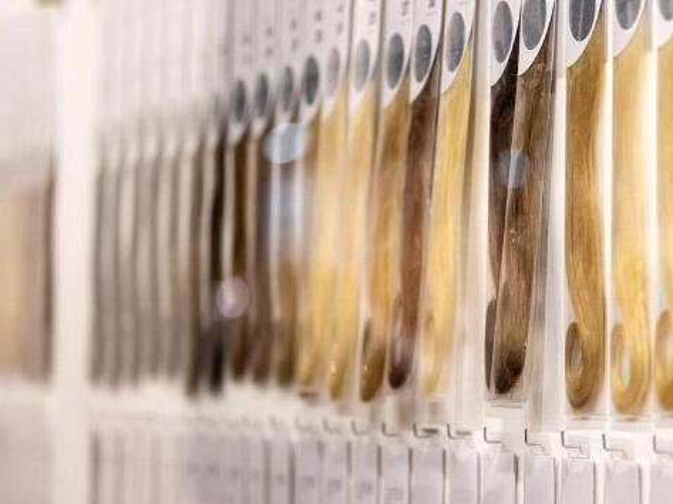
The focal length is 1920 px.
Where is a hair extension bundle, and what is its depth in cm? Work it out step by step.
Pixel: (414, 194)
Opposite edges: (397, 387), (431, 6)
Size in the image = √((431 - 397)² + (387 - 6)²) = 383 px
Actual size ≈ 25.0 cm
Distance = focal length · actual size / size in the image = 1920 · 25.0 / 383 = 125.3 cm
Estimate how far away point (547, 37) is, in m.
1.168
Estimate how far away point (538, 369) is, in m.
1.163
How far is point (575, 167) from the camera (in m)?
1.145
